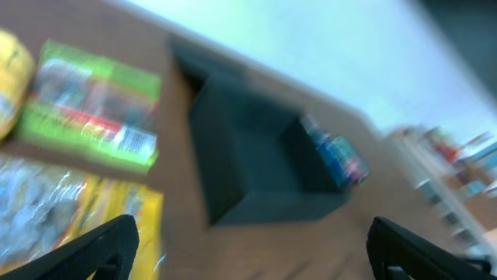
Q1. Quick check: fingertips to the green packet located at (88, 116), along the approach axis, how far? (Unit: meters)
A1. About 0.172 m.

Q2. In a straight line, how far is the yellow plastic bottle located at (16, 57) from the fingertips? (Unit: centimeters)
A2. About 26.7 cm.

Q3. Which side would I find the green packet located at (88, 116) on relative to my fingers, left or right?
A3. Left.

